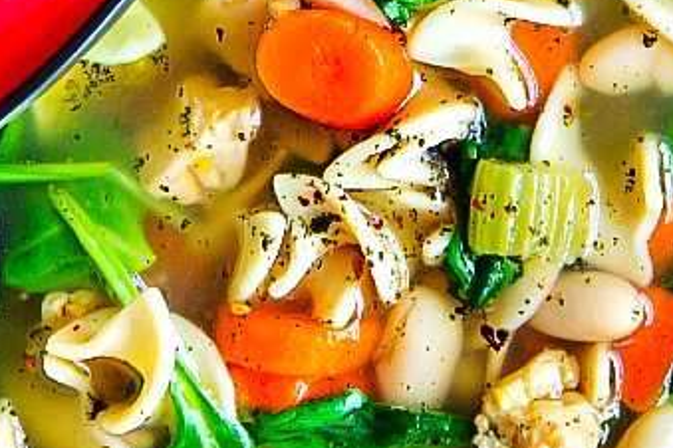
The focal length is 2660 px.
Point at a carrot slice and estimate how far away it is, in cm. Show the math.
Pixel: (296, 341)
Opposite edges: (215, 336), (376, 347)
Size in pixels = sqrt((376 - 215)^2 + (347 - 336)^2) = 161 px
Physical size: about 2.6 cm
Depth = focal length * physical size / size in pixels = 2660 * 2.6 / 161 = 43.0 cm
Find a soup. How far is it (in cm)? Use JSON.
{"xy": [550, 117], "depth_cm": 42.6}
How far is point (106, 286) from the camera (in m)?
0.43
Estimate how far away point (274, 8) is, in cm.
42.2
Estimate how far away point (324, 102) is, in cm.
42.6
